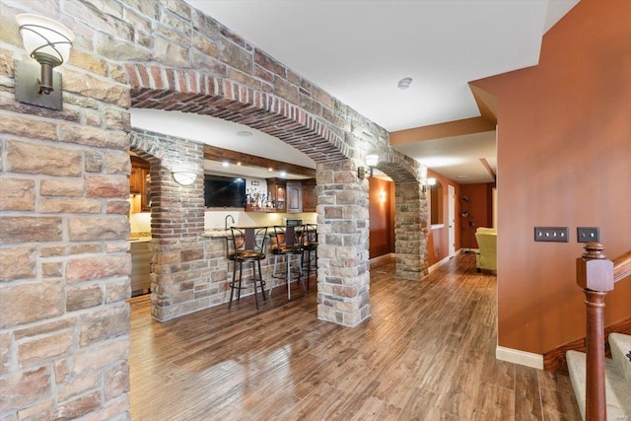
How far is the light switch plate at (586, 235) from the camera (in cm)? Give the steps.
Edges: (576, 235), (599, 235)
Actual size ≈ 18.0 cm
Size in the image = 599 - 576 = 23 px
Focal length ≈ 290 px
Depth = focal length · actual size / size in the image = 290 · 18.0 / 23 = 227.0 cm
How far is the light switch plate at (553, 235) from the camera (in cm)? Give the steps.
Edges: (534, 234), (568, 234)
Actual size ≈ 28.6 cm
Size in the image = 568 - 534 = 34 px
Depth = focal length · actual size / size in the image = 290 · 28.6 / 34 = 243.9 cm
